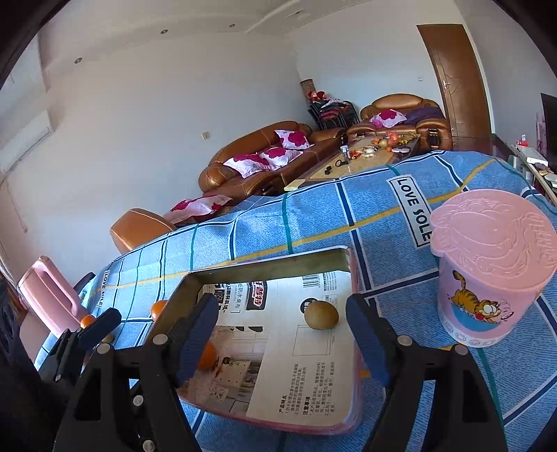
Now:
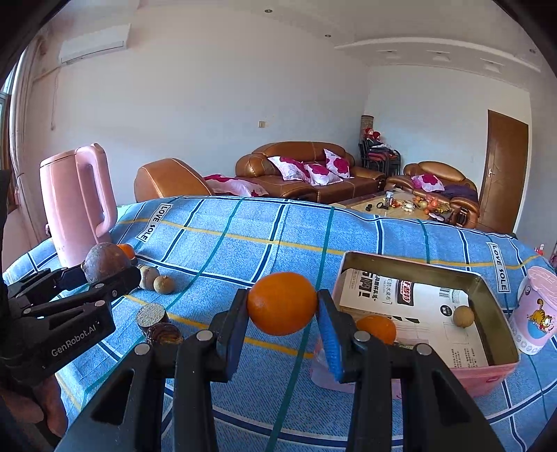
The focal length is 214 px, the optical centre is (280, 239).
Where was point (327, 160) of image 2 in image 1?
[282, 139]
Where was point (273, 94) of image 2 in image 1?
[203, 103]
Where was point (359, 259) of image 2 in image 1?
[202, 276]
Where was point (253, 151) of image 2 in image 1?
[209, 163]
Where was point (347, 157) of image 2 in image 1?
[301, 127]
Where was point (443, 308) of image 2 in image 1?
[306, 303]
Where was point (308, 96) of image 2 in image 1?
[239, 89]
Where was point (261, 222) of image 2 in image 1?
[153, 263]
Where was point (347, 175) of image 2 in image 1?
[306, 144]
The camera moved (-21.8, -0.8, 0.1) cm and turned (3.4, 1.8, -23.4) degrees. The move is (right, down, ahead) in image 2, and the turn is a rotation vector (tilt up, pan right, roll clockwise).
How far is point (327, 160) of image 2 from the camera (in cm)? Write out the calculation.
In image 1: (282, 139)
Lens distortion: too large to triangulate
Estimated depth ≈ 284.2 cm
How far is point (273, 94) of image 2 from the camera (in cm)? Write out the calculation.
In image 1: (203, 103)
Lens distortion: too large to triangulate
Estimated depth ≈ 238.8 cm
